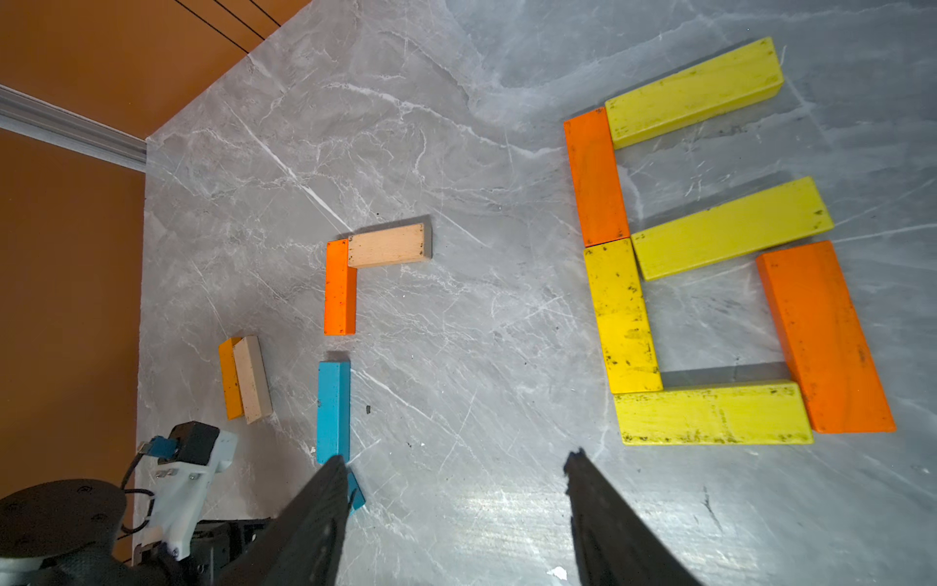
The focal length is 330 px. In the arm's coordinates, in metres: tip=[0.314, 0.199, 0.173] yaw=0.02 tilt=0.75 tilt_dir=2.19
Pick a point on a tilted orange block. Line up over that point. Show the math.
Tilted orange block: at (823, 337)
Where the gripper would land: (564, 390)
Error right in the picture ≈ 0.133 m
Error up in the picture ≈ 0.037 m
Picture right, in the arm's axes = (cos(yaw), sin(yaw)) = (cos(0.02), sin(0.02)) = (1.000, 0.020)
Picture up, in the arm's axes = (-sin(yaw), cos(yaw)) = (-0.020, 1.000)
Move = error right × picture right + error up × picture up = 0.133 × (1.000, 0.020) + 0.037 × (-0.020, 1.000) = (0.132, 0.040) m
New position = tip + move = (0.314, 0.199) + (0.132, 0.040) = (0.446, 0.239) m
Distance to move = √(0.132² + 0.040²) = 0.138 m
Lined up before the move (within 0.02 m)? 0.138 ≥ 0.02, so no
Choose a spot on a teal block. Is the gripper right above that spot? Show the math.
Teal block: at (334, 410)
Where the gripper would land: (564, 390)
Error right in the picture ≈ -0.209 m
Error up in the picture ≈ -0.030 m
Picture right, in the arm's axes = (cos(yaw), sin(yaw)) = (cos(0.02), sin(0.02)) = (1.000, 0.020)
Picture up, in the arm's axes = (-sin(yaw), cos(yaw)) = (-0.020, 1.000)
Move = error right × picture right + error up × picture up = -0.209 × (1.000, 0.020) + (-0.030) × (-0.020, 1.000) = (-0.208, -0.034) m
New position = tip + move = (0.314, 0.199) + (-0.208, -0.034) = (0.106, 0.165) m
Distance to move = √((-0.208)² + (-0.034)²) = 0.211 m
Lined up (within 0.02 m)? 0.211 ≥ 0.02, so no
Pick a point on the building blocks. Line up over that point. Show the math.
Building blocks: at (621, 314)
Where the gripper would land: (564, 390)
Error right in the picture ≈ 0.040 m
Error up in the picture ≈ 0.050 m
Picture right, in the arm's axes = (cos(yaw), sin(yaw)) = (cos(0.02), sin(0.02)) = (1.000, 0.020)
Picture up, in the arm's axes = (-sin(yaw), cos(yaw)) = (-0.020, 1.000)
Move = error right × picture right + error up × picture up = 0.040 × (1.000, 0.020) + 0.050 × (-0.020, 1.000) = (0.039, 0.051) m
New position = tip + move = (0.314, 0.199) + (0.039, 0.051) = (0.353, 0.250) m
Distance to move = √(0.039² + 0.051²) = 0.064 m
Lined up before the move (within 0.02 m)? 0.064 ≥ 0.02, so no
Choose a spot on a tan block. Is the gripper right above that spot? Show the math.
Tan block: at (387, 245)
Where the gripper would land: (564, 390)
Error right in the picture ≈ -0.150 m
Error up in the picture ≈ 0.112 m
Picture right, in the arm's axes = (cos(yaw), sin(yaw)) = (cos(0.02), sin(0.02)) = (1.000, 0.020)
Picture up, in the arm's axes = (-sin(yaw), cos(yaw)) = (-0.020, 1.000)
Move = error right × picture right + error up × picture up = -0.150 × (1.000, 0.020) + 0.112 × (-0.020, 1.000) = (-0.152, 0.109) m
New position = tip + move = (0.314, 0.199) + (-0.152, 0.109) = (0.162, 0.308) m
Distance to move = √((-0.152)² + 0.109²) = 0.187 m
Lined up (within 0.02 m)? 0.187 ≥ 0.02, so no
